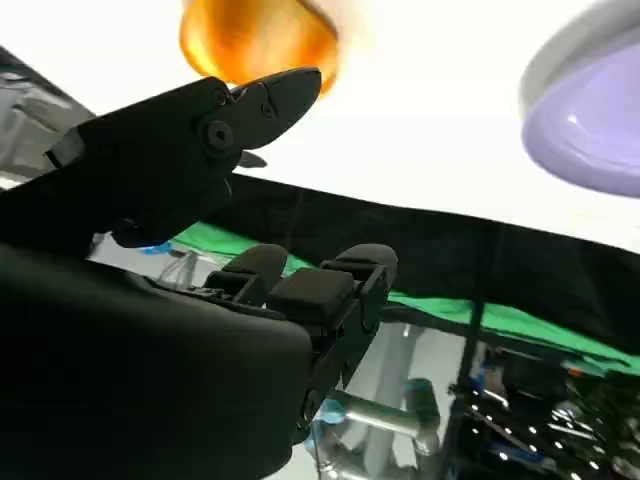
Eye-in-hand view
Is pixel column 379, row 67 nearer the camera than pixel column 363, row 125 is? Yes.
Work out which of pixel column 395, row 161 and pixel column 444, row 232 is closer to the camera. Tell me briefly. The nearer one is pixel column 395, row 161.
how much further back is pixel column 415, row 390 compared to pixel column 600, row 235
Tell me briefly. Looks like 92.4 cm.
